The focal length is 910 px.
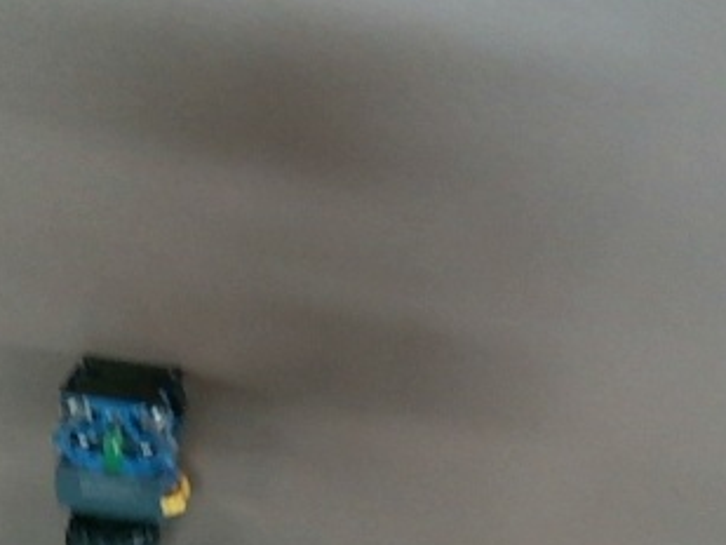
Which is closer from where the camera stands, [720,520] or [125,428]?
[125,428]

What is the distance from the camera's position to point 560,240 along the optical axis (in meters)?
0.272

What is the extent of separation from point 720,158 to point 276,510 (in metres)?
0.176

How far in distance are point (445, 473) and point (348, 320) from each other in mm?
63

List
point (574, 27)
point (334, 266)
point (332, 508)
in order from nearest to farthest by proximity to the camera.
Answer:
point (574, 27)
point (334, 266)
point (332, 508)

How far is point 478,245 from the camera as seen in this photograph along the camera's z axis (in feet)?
0.893

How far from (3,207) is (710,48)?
20.6 centimetres

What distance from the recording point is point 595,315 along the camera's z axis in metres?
0.281

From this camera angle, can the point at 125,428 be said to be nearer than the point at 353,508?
Yes

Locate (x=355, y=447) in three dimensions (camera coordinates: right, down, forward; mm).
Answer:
(-2, 57, 293)

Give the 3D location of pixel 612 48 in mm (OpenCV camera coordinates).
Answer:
(68, -62, 255)

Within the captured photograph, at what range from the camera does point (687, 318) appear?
0.282 meters

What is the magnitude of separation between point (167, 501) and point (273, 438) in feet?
0.131

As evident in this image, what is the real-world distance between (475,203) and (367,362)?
60 millimetres

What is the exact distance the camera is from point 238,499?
299 millimetres

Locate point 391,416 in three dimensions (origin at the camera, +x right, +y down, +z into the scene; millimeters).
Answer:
(9, 46, 290)

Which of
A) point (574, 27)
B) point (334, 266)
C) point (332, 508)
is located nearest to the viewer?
point (574, 27)

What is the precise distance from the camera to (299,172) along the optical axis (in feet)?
0.863

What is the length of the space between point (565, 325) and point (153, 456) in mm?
130

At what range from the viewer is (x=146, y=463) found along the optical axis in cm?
26.2

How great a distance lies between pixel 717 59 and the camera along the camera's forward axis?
0.257 metres

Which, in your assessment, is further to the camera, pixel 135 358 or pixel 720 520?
pixel 720 520

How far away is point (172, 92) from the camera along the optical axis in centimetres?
25.4
